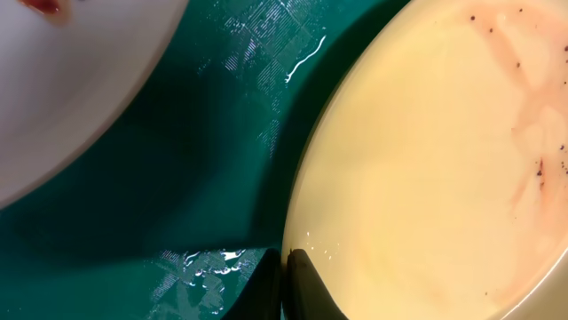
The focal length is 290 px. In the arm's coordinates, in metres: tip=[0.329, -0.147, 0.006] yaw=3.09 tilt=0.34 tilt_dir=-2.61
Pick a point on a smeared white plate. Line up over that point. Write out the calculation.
Smeared white plate: at (77, 65)
Where the gripper would land: (275, 247)
Error right in the image ≈ -0.050 m
Error up in the image ≈ 0.060 m
Image right, in the arm's axes = (cos(yaw), sin(yaw)) = (cos(3.09), sin(3.09)) = (-0.999, 0.052)
Image up, in the arm's axes = (-sin(yaw), cos(yaw)) = (-0.052, -0.999)
Move = error right × image right + error up × image up = -0.050 × (-0.999, 0.052) + 0.060 × (-0.052, -0.999) = (0.047, -0.063) m
Target = tip + move = (0.329, -0.147) + (0.047, -0.063) = (0.376, -0.210) m
Length of the move = √(0.047² + (-0.063)²) = 0.079 m
Lined up to begin with (within 0.02 m)? 0.079 ≥ 0.02, so no
